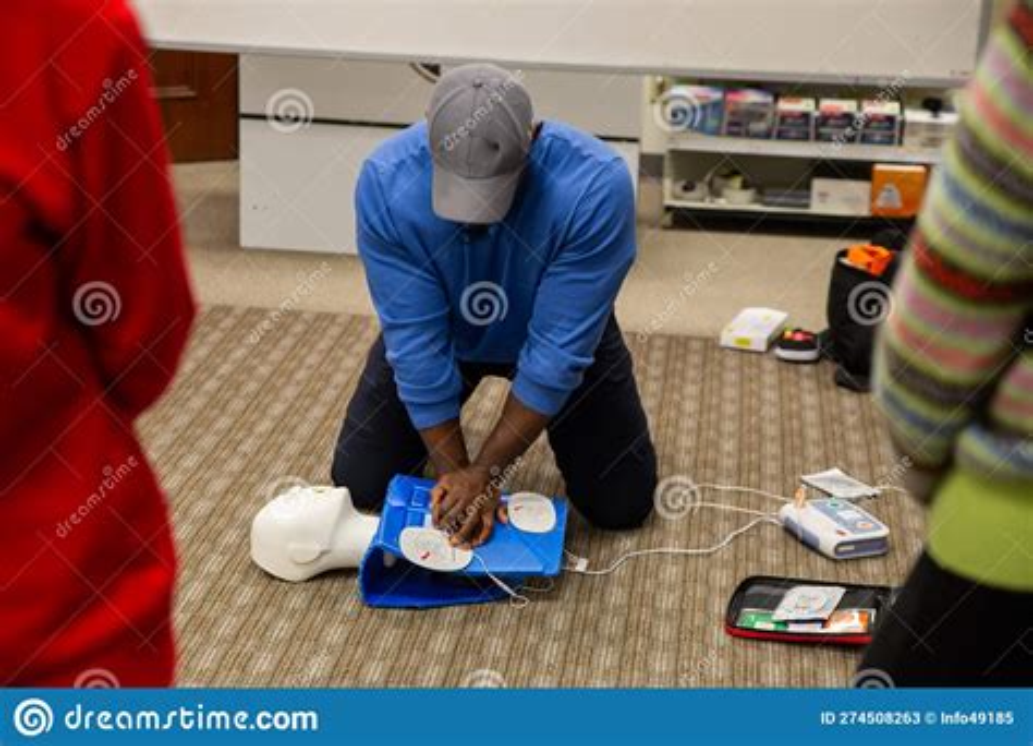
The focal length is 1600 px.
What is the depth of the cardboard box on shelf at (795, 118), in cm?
440.2
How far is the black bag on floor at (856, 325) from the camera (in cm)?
342.6
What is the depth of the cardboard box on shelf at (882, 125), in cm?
438.3
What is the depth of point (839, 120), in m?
4.395
